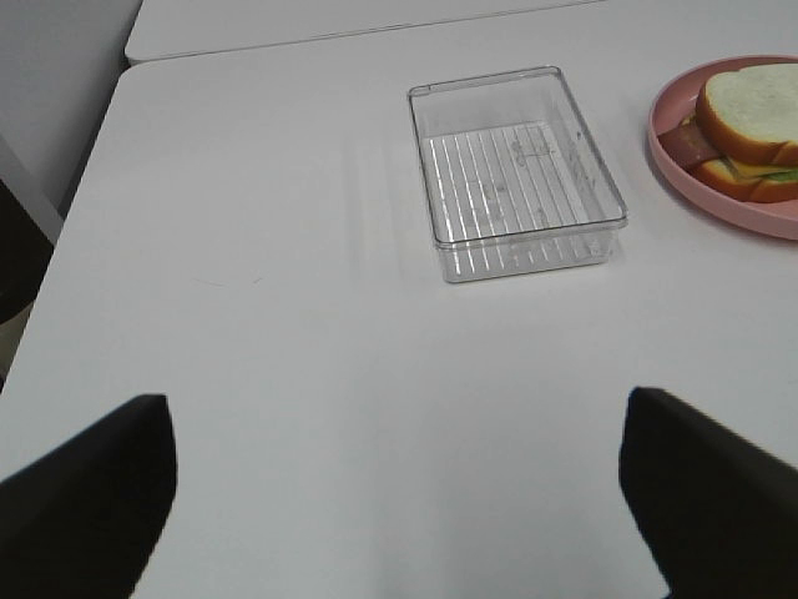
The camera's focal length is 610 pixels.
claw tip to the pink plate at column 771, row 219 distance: 40.5 cm
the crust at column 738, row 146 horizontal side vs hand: Right
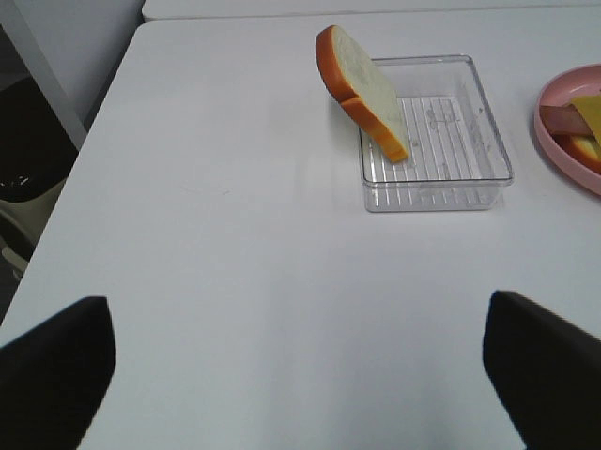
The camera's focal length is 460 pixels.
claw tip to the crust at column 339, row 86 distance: 33.2 cm
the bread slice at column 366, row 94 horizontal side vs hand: Right
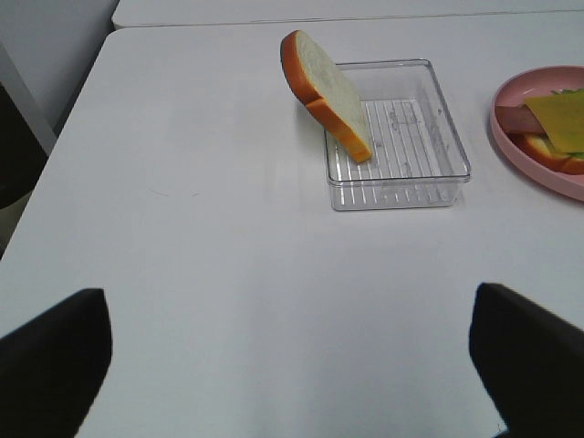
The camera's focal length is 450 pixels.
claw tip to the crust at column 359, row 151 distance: 37.3 cm
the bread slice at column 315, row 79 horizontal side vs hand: Right
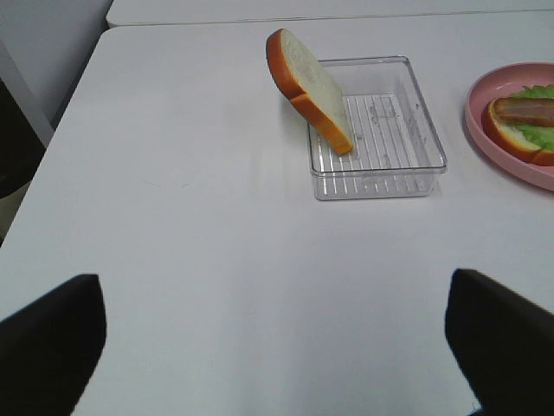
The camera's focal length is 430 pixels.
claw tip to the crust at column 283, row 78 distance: 33.2 cm
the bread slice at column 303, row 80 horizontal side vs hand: Right
